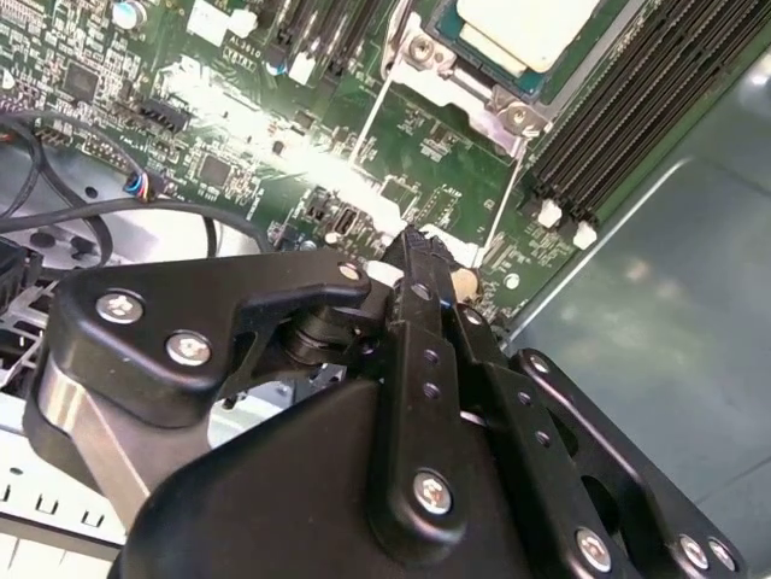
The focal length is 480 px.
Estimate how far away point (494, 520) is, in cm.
7.1
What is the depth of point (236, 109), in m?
0.192
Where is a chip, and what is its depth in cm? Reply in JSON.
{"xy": [81, 83], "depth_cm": 18.5}
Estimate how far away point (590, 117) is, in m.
0.193
